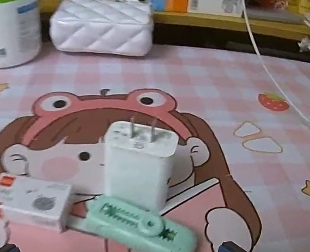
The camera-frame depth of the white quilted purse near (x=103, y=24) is 14.9 inches.
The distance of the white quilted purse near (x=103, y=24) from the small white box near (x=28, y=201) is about 9.7 inches.
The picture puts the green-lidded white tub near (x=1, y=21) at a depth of 13.3 inches.
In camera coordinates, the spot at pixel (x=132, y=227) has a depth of 7.5 inches.
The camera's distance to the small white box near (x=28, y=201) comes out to 7.7 inches.
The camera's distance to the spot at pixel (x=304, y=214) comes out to 9.2 inches.
